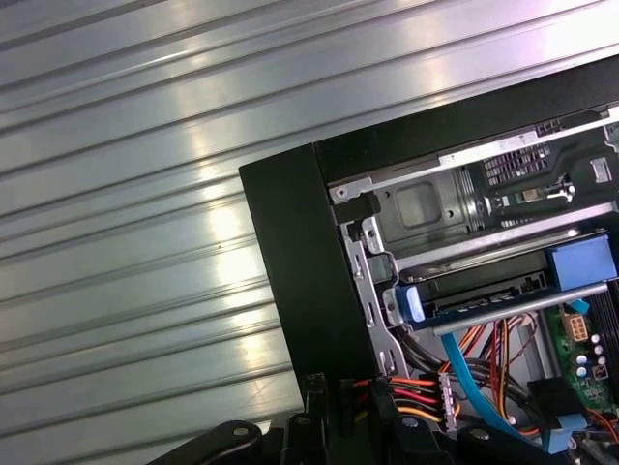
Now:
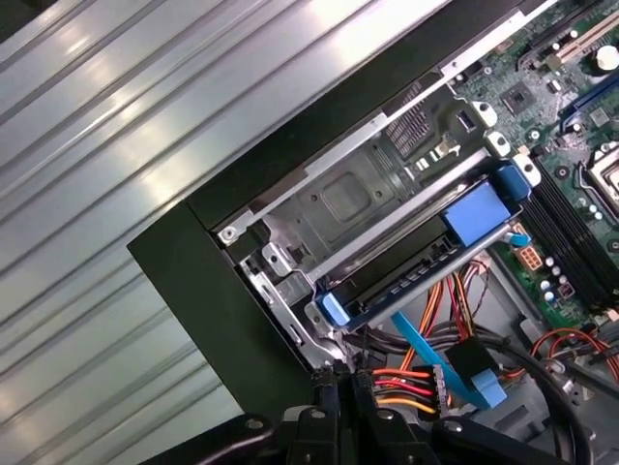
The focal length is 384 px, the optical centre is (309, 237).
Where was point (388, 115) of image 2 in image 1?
[537, 136]
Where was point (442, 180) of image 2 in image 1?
[559, 218]
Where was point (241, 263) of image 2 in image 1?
[342, 225]
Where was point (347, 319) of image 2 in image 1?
[423, 317]
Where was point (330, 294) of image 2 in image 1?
[414, 288]
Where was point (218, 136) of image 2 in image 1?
[315, 102]
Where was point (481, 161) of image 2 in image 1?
[605, 214]
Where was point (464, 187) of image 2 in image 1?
[576, 233]
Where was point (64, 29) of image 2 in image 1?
out of view
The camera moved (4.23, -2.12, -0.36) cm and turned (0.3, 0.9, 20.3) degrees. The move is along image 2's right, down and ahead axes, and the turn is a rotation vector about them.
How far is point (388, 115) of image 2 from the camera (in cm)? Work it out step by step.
Match in image 1: (537, 136)
Lens distortion: small
Corrected for the turn = (537, 136) rotated by (-0.3, -0.9, -20.3) degrees = (480, 68)
Parallax in x = 480 − 388 = 92 px
Pixels from centre = 480 − 309 = 171 px
Depth = (focal length × move right − pixels from centre × move ahead) ÷ parallax = (384 × 4.23 − 171 × (-0.36)) ÷ 92 = (1624.32 − (-61.56)) ÷ 92 = 1685.88 ÷ 92 = 18.3 cm
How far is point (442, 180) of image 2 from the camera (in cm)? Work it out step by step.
Match in image 1: (559, 218)
Lens distortion: small
Corrected for the turn = (559, 218) rotated by (-0.3, -0.9, -20.3) degrees = (529, 137)
Parallax in x = 529 − 442 = 87 px
Pixels from centre = 529 − 309 = 220 px
Depth = (focal length × move right − pixels from centre × move ahead) ÷ parallax = (384 × 4.23 − 220 × (-0.36)) ÷ 87 = (1624.32 − (-79.2)) ÷ 87 = 1703.52 ÷ 87 = 19.6 cm
